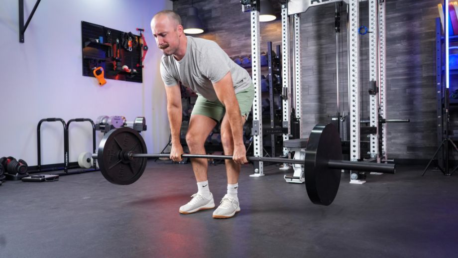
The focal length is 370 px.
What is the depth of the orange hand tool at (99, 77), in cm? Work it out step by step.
Opposite edges: (97, 67), (102, 85)
True size across the view ≈ 28.5 cm
Size in the image = √((102 - 97)² + (85 - 67)²) = 19 px
Distance from the camera = focal length · true size / size in the image = 370 · 28.5 / 19 = 555.0 cm
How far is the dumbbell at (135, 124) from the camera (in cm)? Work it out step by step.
Opposite edges: (123, 124), (146, 124)
True size across the view ≈ 31.5 cm
Size in the image = 146 - 123 = 23 px
Distance from the camera = focal length · true size / size in the image = 370 · 31.5 / 23 = 506.7 cm
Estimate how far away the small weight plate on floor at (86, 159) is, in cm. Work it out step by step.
Opposite edges: (85, 151), (85, 168)
True size across the view ≈ 22.5 cm
Size in the image = 168 - 151 = 17 px
Distance from the camera = focal length · true size / size in the image = 370 · 22.5 / 17 = 489.7 cm
